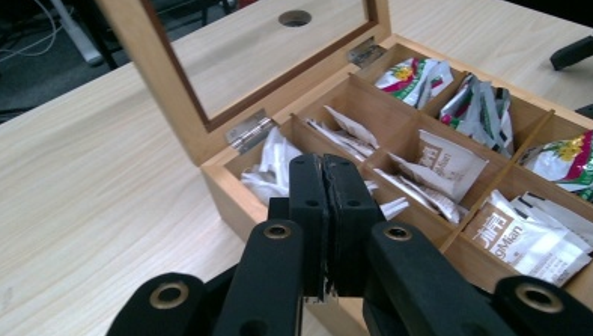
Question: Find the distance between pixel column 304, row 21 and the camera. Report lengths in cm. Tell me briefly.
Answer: I'd estimate 27.0 cm.

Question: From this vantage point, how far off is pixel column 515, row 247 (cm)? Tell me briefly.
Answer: It's 20.9 cm away.

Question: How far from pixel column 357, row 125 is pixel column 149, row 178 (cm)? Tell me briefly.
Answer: About 20.5 cm.

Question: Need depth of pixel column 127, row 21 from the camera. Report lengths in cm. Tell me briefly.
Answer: I'd say 17.6 cm.

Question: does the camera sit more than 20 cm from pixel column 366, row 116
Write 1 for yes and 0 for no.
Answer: 1

